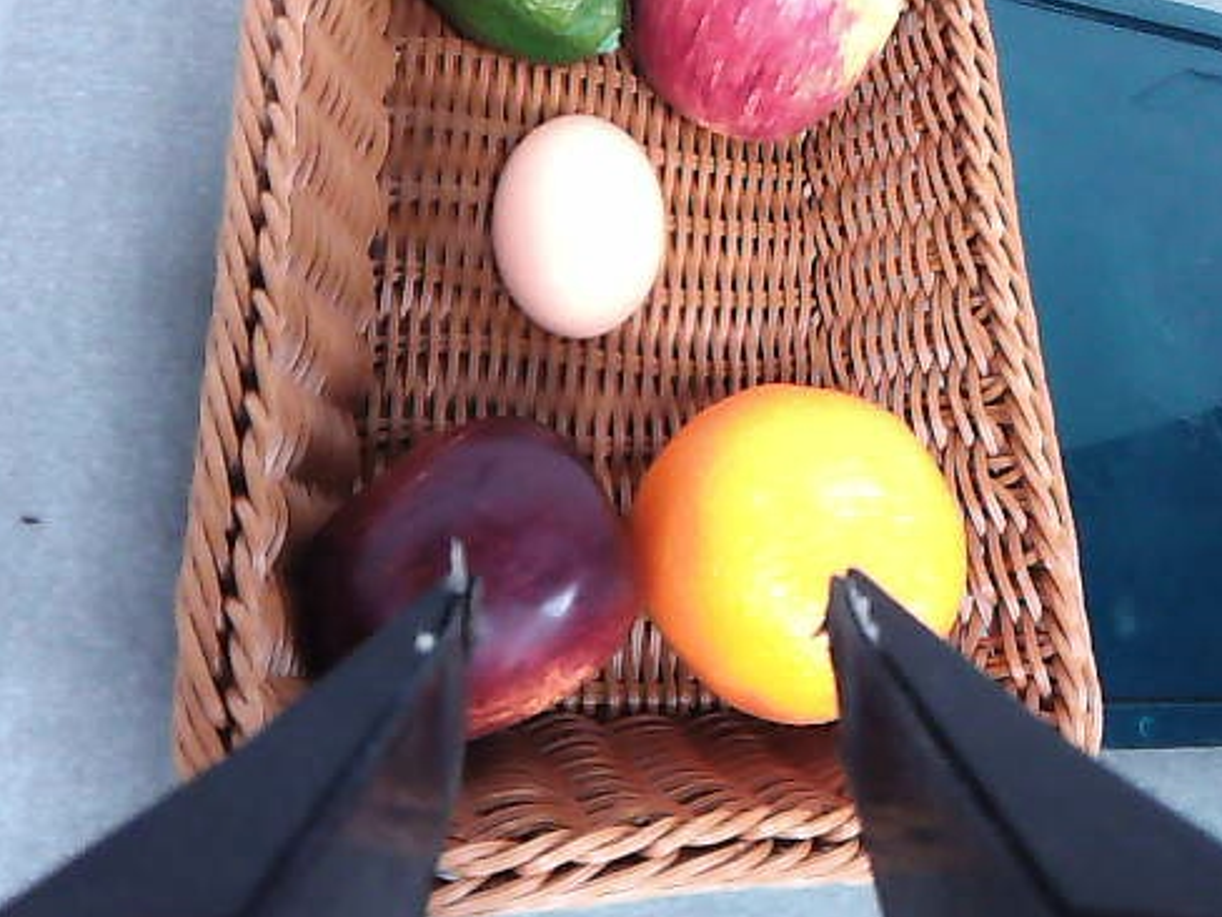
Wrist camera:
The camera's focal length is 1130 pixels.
distance from camera to the egg (meters) = 0.276
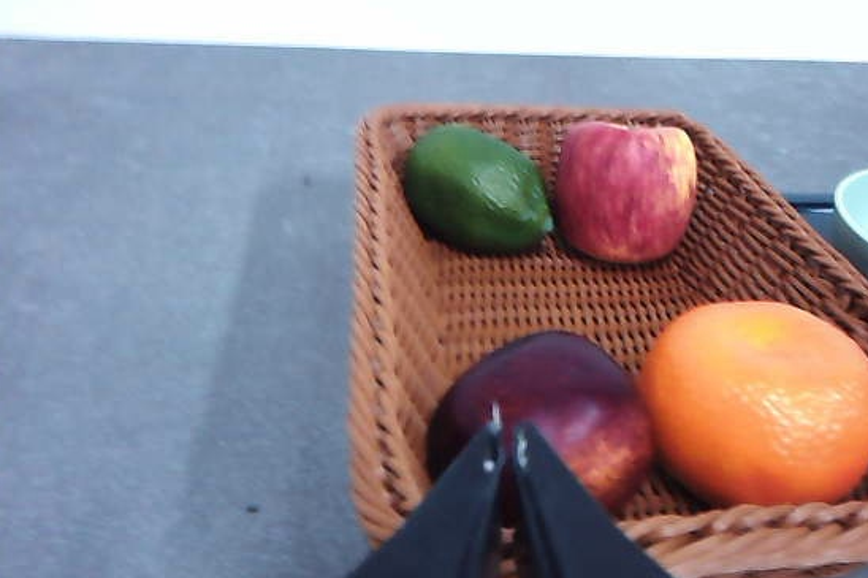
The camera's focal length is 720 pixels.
distance from camera to the wicker basket (meters) = 0.326
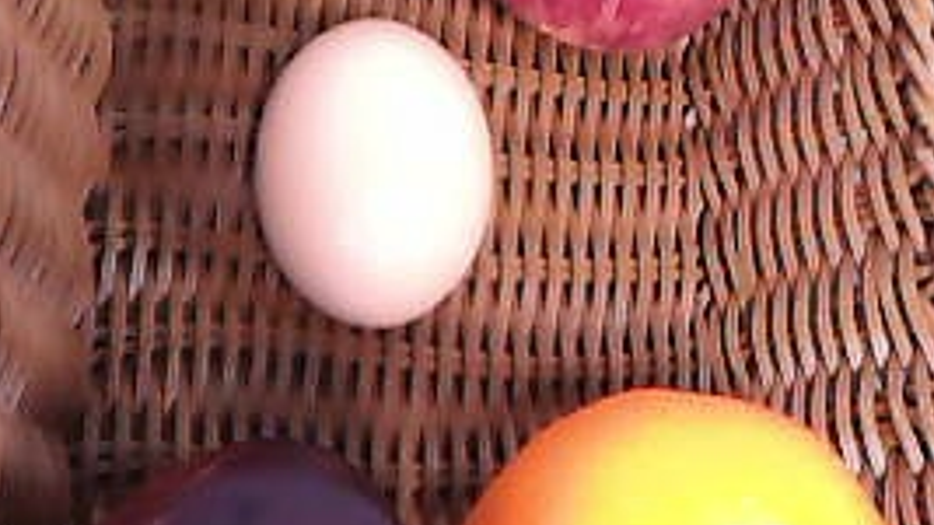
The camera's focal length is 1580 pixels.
distance from camera to the egg (meters) = 0.278
